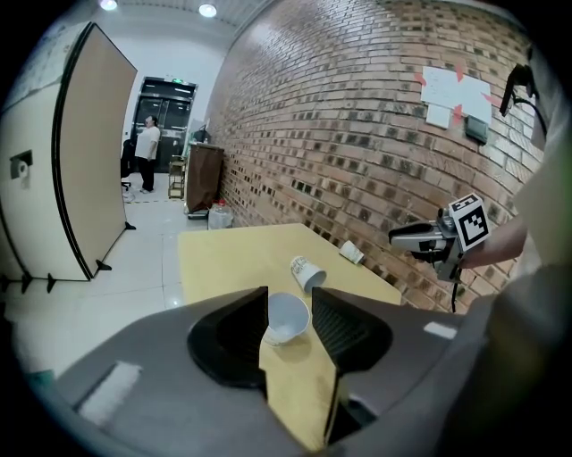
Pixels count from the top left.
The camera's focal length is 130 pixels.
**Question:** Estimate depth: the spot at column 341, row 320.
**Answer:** 63mm

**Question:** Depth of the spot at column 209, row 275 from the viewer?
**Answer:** 289mm

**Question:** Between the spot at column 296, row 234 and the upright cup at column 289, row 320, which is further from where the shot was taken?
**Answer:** the spot at column 296, row 234

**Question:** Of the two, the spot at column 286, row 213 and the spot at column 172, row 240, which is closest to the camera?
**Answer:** the spot at column 286, row 213

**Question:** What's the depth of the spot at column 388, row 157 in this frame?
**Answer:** 428mm

